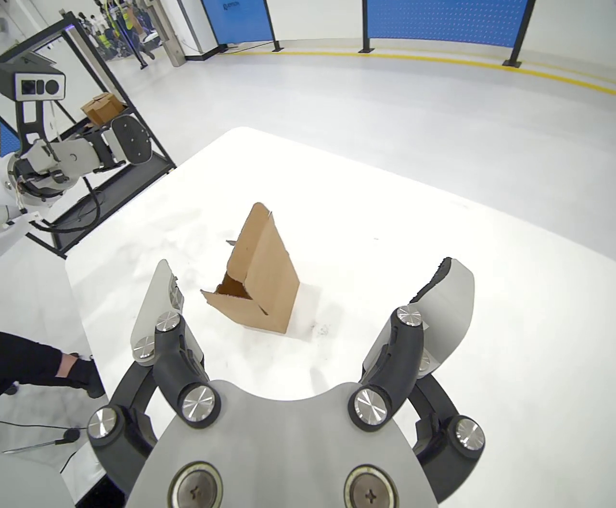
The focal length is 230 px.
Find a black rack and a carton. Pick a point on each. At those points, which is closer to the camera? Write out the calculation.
Black rack: at (131, 179), depth ≈ 130.5 cm
Carton: at (103, 108), depth ≈ 105.5 cm
Compare the depths: 105.5 < 130.5
Closer to the camera: carton
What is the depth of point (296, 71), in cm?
242.4
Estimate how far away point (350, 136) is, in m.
1.553
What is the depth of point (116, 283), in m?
0.450
